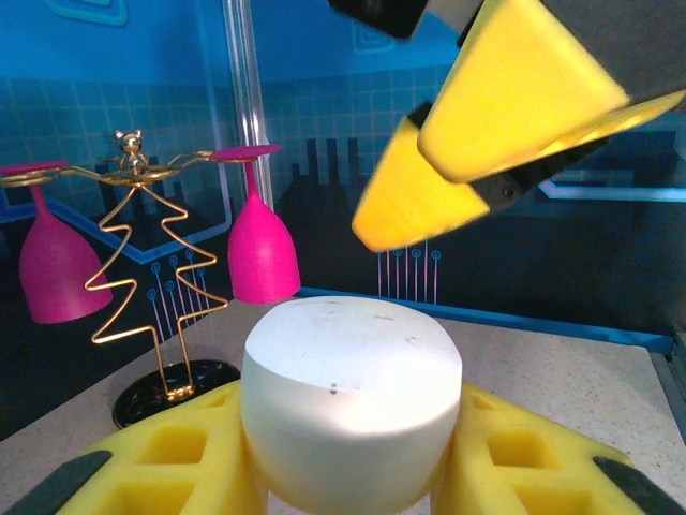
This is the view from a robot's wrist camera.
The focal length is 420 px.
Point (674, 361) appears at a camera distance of fifty-eight centimetres.
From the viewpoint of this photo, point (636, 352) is fifty-eight centimetres away.
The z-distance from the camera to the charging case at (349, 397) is six centimetres.
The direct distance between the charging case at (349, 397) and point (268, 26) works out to eighty-four centimetres.
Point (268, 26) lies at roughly seventy-five centimetres from the camera.
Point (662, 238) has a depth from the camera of fifty-nine centimetres.
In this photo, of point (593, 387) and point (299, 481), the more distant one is point (593, 387).
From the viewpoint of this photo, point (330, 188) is eighty centimetres away.
